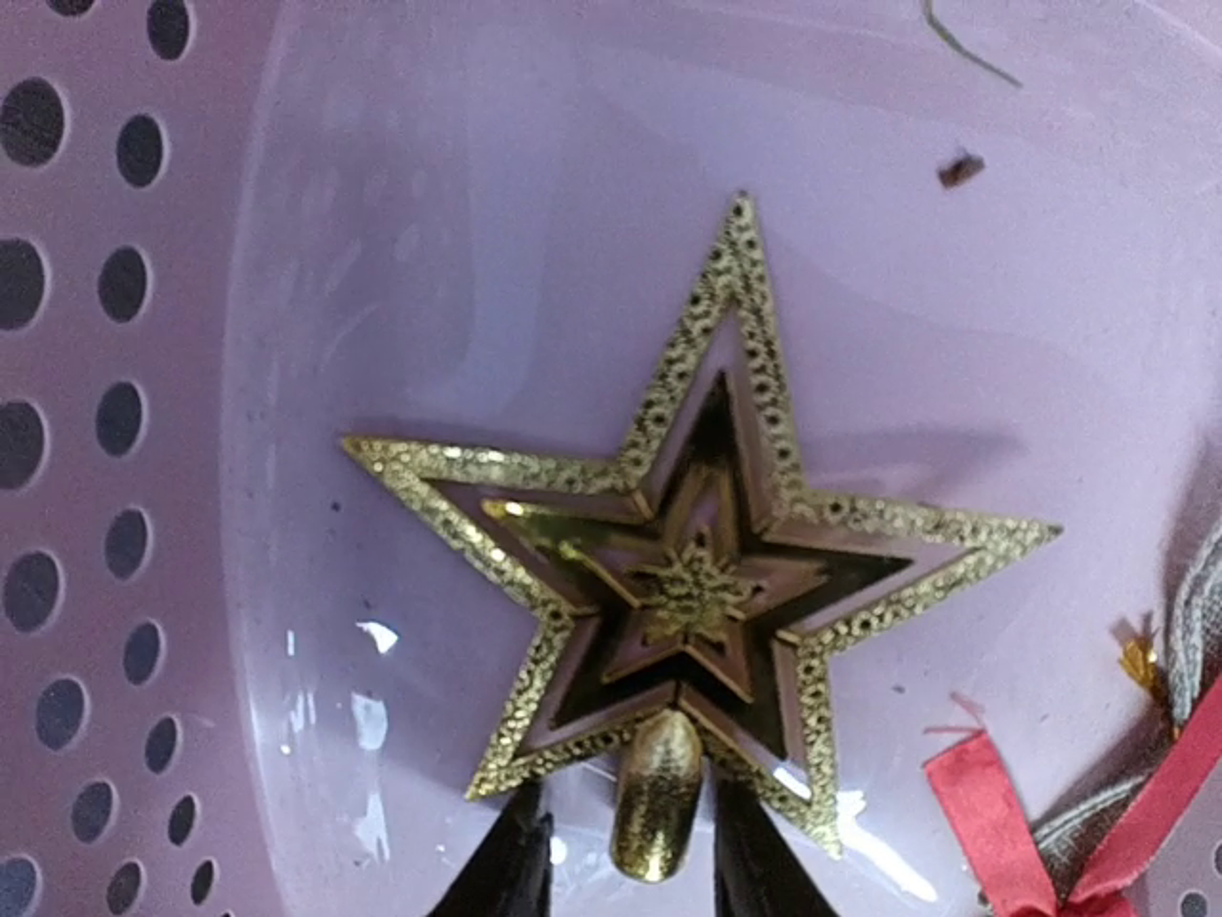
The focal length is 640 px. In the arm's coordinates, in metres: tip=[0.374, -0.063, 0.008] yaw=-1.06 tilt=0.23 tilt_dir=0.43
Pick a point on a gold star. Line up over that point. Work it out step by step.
Gold star: at (697, 574)
Going straight down, the gripper lands at: (633, 810)
Offset right in the picture ≈ 0.009 m
Offset up in the picture ≈ 0.042 m
Picture right, in the arm's axes = (cos(yaw), sin(yaw)) = (cos(-1.06), sin(-1.06)) = (0.489, -0.872)
Picture up, in the arm's axes = (-sin(yaw), cos(yaw)) = (0.872, 0.489)
Move = offset right × picture right + offset up × picture up = 0.009 × (0.489, -0.872) + 0.042 × (0.872, 0.489) = (0.041, 0.013) m
Goal = tip + move = (0.374, -0.063) + (0.041, 0.013) = (0.415, -0.050) m
Length of the move = √(0.041² + 0.013²) = 0.043 m
Already lined up (within 0.02 m)? 0.043 ≥ 0.02, so no
